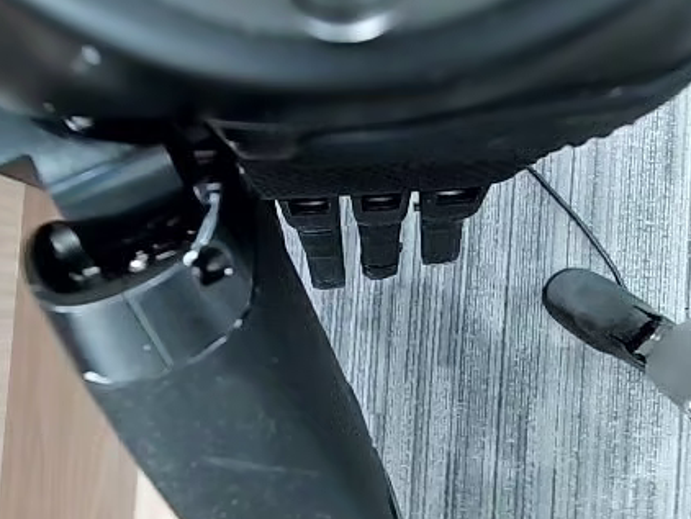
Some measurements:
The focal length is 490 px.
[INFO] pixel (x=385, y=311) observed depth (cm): 63.5
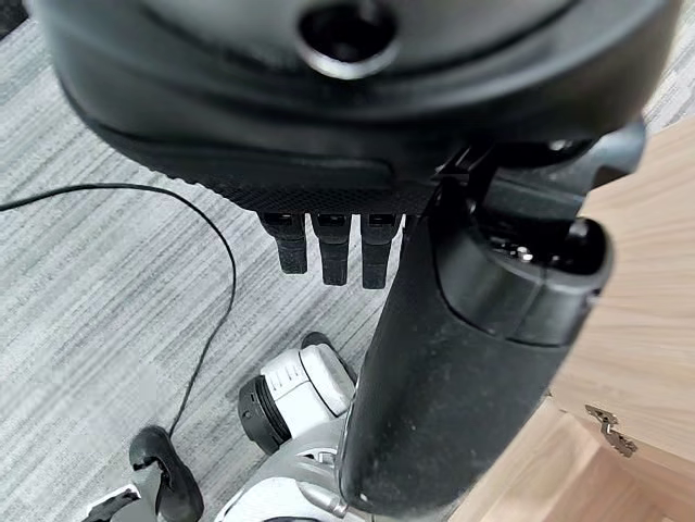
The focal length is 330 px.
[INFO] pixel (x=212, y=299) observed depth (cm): 58.7
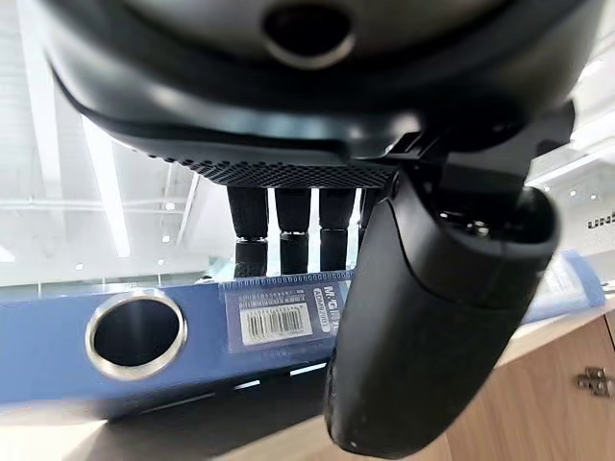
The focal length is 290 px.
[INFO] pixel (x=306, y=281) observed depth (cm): 11.5
